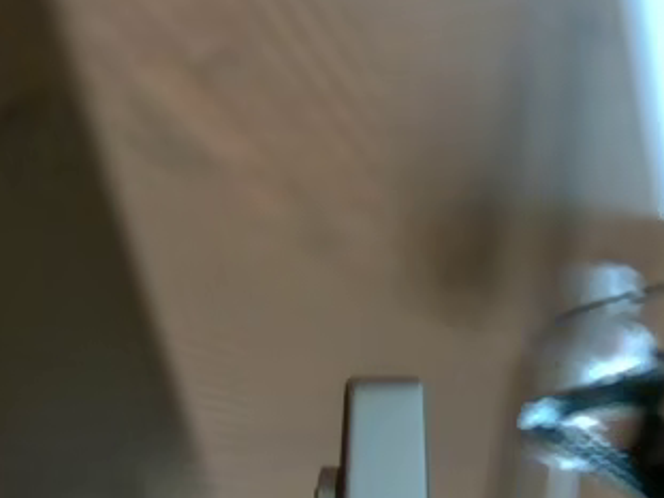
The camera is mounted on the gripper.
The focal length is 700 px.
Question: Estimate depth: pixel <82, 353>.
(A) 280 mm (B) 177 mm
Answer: B

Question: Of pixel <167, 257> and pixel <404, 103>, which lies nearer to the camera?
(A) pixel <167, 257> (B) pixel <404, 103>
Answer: A

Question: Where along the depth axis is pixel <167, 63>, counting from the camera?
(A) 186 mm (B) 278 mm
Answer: A

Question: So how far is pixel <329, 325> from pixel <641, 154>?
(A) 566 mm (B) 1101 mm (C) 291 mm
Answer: A

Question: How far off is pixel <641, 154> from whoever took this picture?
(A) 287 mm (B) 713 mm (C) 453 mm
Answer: B

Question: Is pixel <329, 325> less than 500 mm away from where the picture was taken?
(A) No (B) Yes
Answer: B

